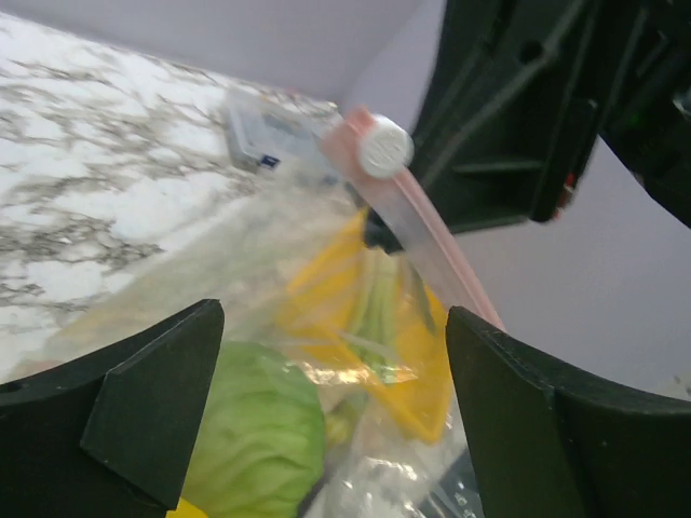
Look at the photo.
[request] farther from camera: point [552, 116] than point [288, 331]? True or false?
[reply] false
[request] Taking depth into account, what's the distance between point [222, 87] and point [1, 144]? Report lengths in metres. Leave out the unit.
[reply] 0.373
[request] From the camera, how far is point [222, 87]? Report lengths in metres. Leave out the unit.
[reply] 0.697
[request] Point [110, 487] or point [1, 144]: which one is farther away from the camera?
[reply] point [1, 144]
[request] Would you say point [523, 378] lies more than 0.14 m from where the camera is? True or false?
[reply] false
[request] camera to point [560, 323] distance pls
Report lengths in metres. Leave out the unit.
[reply] 0.775
[request] Now find how far point [288, 331] is from point [523, 378]. Report lengths in metres. Leave out the unit.
[reply] 0.426
